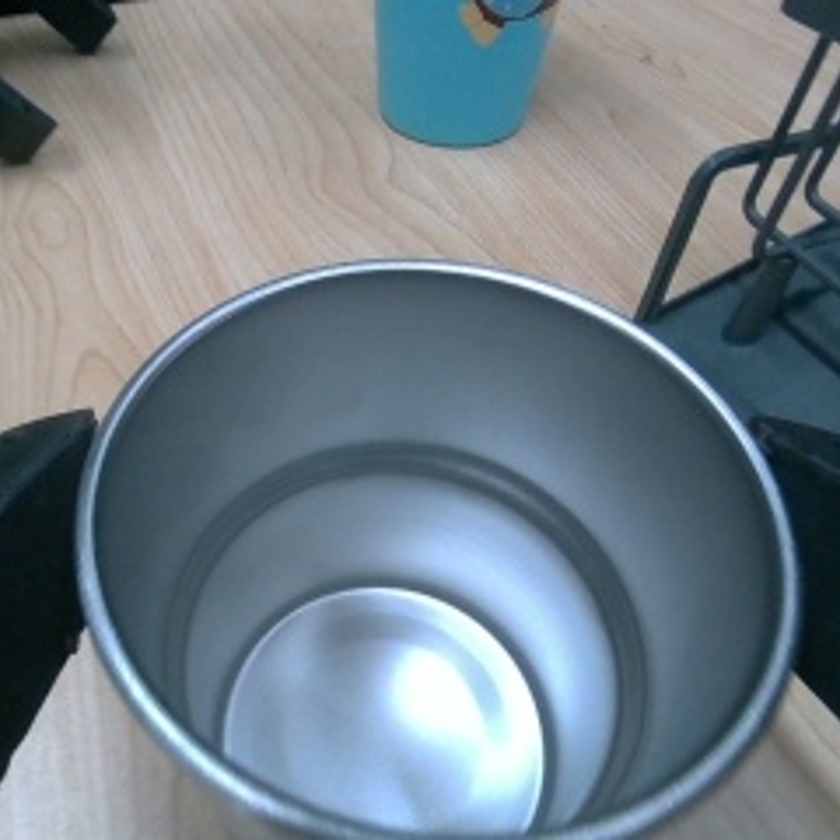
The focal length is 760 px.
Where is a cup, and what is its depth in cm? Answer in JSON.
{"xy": [463, 47], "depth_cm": 26.1}
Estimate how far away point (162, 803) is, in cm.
13.9
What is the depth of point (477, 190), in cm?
27.3
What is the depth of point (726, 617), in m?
0.083
